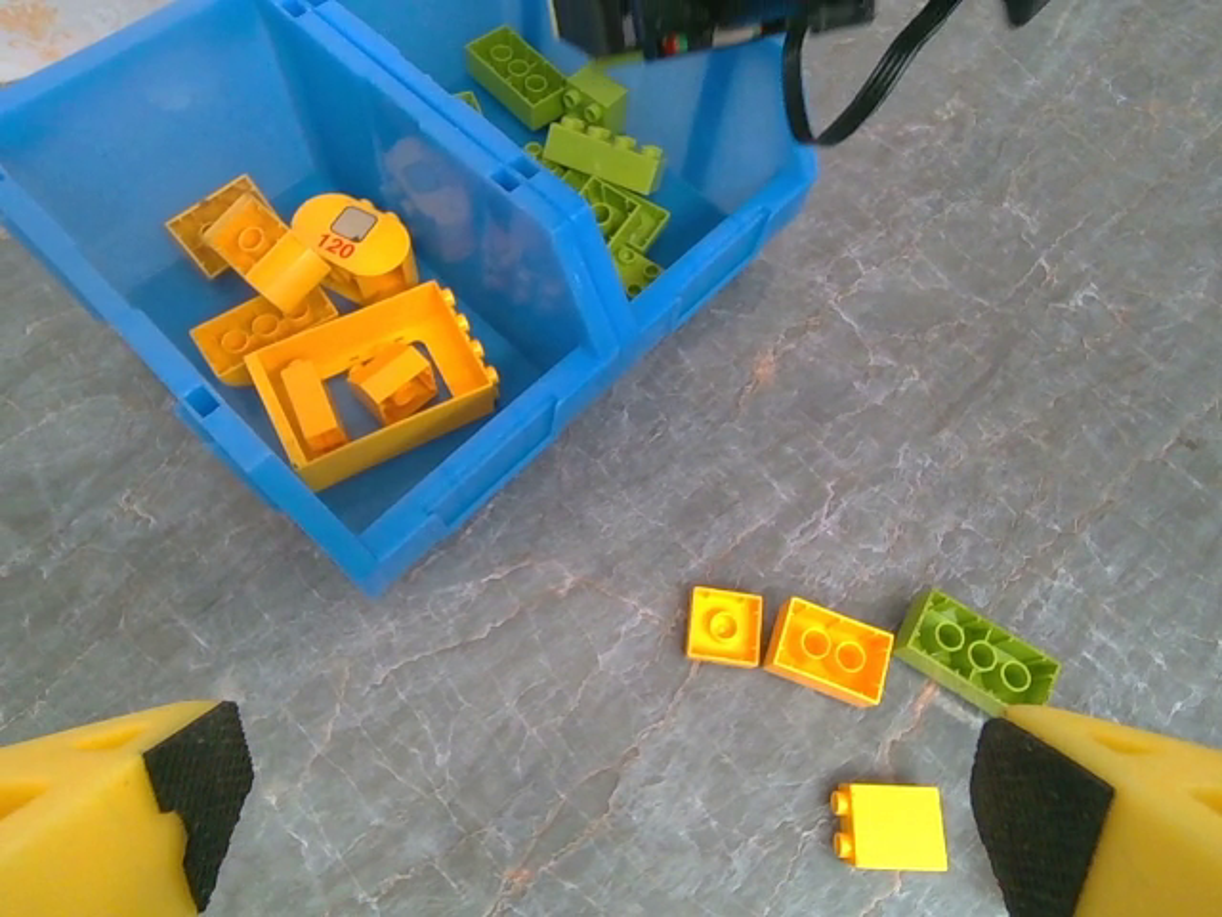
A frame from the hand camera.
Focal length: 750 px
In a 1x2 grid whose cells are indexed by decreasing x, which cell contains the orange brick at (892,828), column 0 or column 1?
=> column 0
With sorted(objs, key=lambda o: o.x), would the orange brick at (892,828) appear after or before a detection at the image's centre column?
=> after
